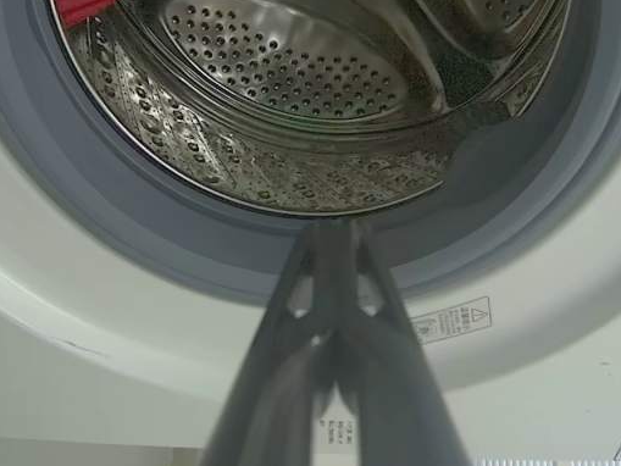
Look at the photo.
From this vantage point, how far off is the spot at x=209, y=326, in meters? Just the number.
0.411
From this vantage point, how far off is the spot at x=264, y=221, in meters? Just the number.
0.426
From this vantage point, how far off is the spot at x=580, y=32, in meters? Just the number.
0.281
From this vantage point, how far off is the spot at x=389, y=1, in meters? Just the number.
0.651
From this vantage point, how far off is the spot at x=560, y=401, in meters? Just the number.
0.397
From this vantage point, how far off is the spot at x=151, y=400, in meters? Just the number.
0.429
